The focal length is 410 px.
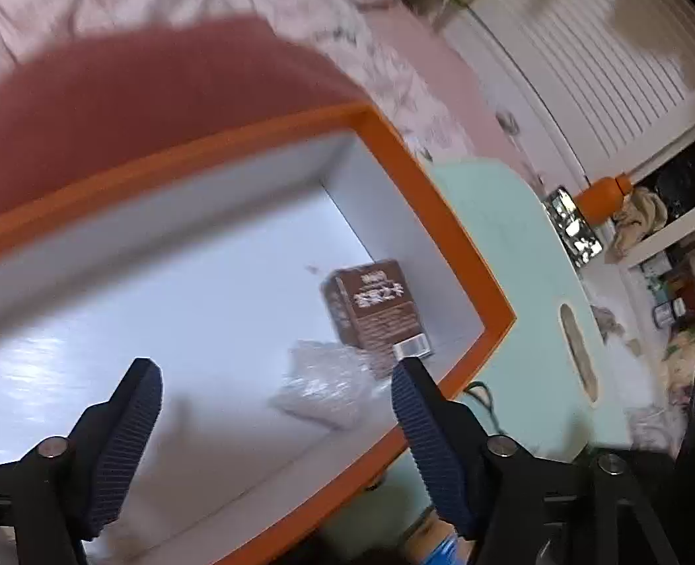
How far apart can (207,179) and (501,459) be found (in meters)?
0.14

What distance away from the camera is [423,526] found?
18.8 centimetres

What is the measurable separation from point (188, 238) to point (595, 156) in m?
0.86

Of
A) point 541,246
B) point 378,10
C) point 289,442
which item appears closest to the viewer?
point 289,442

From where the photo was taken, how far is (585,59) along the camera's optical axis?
0.67m

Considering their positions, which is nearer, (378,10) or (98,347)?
(98,347)

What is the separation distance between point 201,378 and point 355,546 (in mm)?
118

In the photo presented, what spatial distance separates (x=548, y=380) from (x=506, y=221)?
14.1 centimetres

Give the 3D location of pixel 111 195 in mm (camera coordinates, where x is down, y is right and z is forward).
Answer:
(-29, -79, 118)

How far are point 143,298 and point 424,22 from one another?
1.04 metres

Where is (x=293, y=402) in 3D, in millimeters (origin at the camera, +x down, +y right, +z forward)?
(53, -22, 172)

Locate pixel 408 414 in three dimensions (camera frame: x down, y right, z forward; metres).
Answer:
(0.034, 0.017, 0.103)

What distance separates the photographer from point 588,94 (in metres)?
0.70

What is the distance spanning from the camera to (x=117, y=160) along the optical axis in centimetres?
17.2

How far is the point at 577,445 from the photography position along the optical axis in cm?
28.8

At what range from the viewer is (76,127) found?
0.17 m

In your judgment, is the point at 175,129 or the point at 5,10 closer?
the point at 175,129

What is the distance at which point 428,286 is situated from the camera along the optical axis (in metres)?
0.21

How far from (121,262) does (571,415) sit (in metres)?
0.34

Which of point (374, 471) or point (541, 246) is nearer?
point (374, 471)

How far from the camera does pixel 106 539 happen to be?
122 millimetres

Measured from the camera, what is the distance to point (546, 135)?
80.6 cm

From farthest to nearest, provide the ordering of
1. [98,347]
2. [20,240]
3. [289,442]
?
[289,442] → [98,347] → [20,240]
